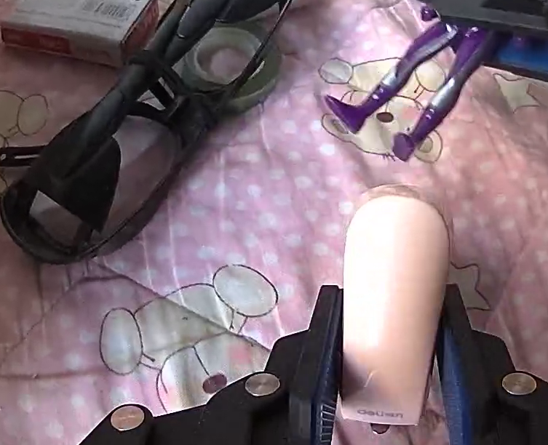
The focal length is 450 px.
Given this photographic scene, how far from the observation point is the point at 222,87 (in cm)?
16.3

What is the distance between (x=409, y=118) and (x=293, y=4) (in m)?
0.084

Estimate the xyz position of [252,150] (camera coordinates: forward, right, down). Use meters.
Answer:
(0.169, -0.008, -0.027)

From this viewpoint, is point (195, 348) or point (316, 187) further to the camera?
point (316, 187)

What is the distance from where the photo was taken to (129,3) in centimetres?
17.5

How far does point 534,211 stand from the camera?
0.164 metres

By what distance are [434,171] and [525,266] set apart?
55 mm

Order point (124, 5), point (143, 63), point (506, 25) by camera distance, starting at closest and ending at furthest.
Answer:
1. point (506, 25)
2. point (143, 63)
3. point (124, 5)

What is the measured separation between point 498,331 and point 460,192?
60mm

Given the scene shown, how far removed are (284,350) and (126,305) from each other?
6.1cm

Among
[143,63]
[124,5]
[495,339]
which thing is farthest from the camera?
[124,5]

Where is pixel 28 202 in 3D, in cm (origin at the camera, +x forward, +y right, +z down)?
(13.7, -8.4, -0.5)

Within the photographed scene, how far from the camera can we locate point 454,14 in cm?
13.0

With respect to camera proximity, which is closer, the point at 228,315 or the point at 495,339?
the point at 495,339

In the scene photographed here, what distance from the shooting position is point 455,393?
0.079 meters

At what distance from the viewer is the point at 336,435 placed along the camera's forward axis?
124 millimetres

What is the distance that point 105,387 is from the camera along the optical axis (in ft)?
0.404

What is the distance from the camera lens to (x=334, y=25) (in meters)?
0.207

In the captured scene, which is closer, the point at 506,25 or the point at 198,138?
the point at 506,25

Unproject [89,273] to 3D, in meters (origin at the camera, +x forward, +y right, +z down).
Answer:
(0.138, -0.061, 0.017)

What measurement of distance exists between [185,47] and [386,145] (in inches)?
3.53

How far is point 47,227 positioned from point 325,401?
105 millimetres

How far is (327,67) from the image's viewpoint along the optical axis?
0.196m
